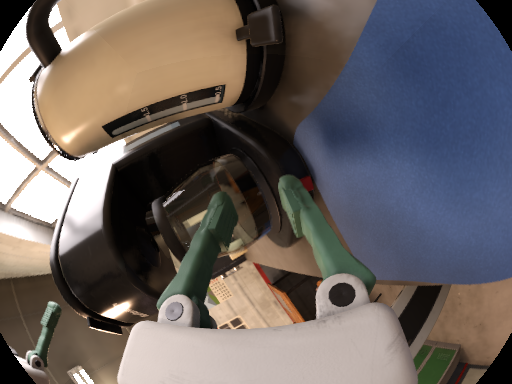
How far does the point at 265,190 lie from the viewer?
196 mm

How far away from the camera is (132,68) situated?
78 millimetres

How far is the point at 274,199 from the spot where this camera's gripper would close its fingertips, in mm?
55

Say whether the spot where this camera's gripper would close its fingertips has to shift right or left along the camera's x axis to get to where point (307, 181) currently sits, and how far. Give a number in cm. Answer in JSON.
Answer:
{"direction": "right", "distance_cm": 4.9}

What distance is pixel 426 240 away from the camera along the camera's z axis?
7.9 centimetres

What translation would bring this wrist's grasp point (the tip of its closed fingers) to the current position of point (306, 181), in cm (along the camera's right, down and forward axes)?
(4.8, -1.7, 3.0)

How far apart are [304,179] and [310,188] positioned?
11 millimetres

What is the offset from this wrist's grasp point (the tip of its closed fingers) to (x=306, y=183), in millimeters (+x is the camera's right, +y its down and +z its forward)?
(48, -15, 30)

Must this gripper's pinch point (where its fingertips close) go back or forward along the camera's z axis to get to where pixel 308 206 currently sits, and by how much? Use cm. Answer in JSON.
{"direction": "back", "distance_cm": 3.9}

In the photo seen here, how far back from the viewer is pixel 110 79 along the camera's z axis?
7.4 cm

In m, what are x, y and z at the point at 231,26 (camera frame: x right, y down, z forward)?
(-0.018, -0.124, 0.089)

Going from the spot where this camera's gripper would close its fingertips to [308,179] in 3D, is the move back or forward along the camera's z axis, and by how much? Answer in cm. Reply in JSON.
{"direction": "forward", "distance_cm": 3.0}

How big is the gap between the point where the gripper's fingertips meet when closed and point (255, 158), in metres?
0.067

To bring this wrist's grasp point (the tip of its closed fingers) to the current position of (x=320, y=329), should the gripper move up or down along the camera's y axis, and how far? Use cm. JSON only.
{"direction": "down", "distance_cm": 2.6}

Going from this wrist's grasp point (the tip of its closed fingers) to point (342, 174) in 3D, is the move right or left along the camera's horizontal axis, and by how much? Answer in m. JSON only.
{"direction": "right", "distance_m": 0.072}

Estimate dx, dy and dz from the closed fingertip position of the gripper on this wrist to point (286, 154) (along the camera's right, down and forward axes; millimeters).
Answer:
(29, -44, 33)

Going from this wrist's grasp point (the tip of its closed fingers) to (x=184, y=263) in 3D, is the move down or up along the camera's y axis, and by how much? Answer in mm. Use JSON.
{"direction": "down", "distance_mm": 31}

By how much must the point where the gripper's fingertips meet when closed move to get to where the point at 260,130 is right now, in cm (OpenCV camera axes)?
(0.4, -7.6, 5.5)
